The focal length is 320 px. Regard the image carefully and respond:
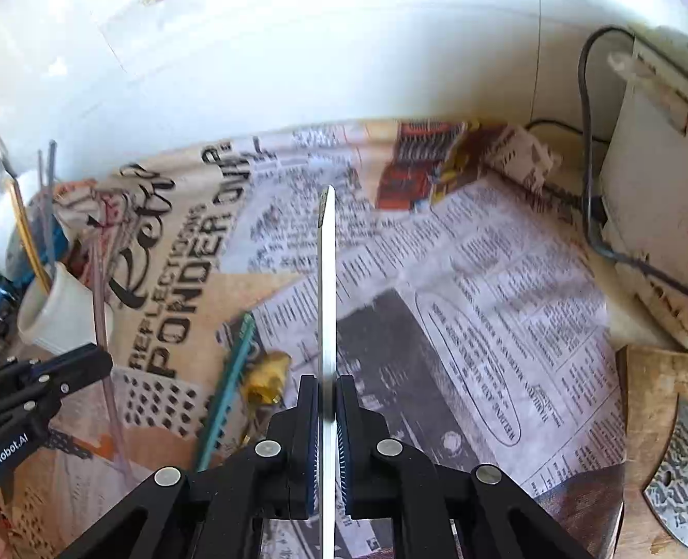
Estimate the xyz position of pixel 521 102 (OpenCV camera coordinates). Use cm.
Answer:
(18.6, -18.7, 25.8)

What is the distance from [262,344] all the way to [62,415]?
0.276m

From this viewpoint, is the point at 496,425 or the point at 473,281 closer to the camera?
the point at 496,425

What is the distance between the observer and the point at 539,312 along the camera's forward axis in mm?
213

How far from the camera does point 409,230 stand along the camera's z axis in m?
0.278

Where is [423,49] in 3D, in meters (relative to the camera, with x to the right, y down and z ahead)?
(0.079, -0.218, 0.238)

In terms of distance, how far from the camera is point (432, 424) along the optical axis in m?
0.189

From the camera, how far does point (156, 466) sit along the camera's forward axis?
19.7 centimetres

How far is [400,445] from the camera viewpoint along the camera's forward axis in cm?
7.5

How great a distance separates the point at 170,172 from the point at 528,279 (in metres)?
0.426

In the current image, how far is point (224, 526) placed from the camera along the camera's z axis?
0.045 metres

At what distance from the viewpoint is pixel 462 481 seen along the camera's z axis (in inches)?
2.54

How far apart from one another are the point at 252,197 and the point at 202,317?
0.496 feet

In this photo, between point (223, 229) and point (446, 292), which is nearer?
point (446, 292)

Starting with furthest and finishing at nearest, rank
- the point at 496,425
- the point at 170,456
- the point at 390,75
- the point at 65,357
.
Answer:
the point at 390,75, the point at 170,456, the point at 496,425, the point at 65,357

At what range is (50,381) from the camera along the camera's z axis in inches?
4.16

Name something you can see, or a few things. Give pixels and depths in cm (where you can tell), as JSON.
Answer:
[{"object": "wooden board", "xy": [667, 380]}, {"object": "cup", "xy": [56, 312], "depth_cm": 20.8}, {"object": "white chopstick", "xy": [328, 287], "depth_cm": 13.4}, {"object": "green chopsticks", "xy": [227, 385], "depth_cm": 22.2}]

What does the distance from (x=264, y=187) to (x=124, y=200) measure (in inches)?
10.43
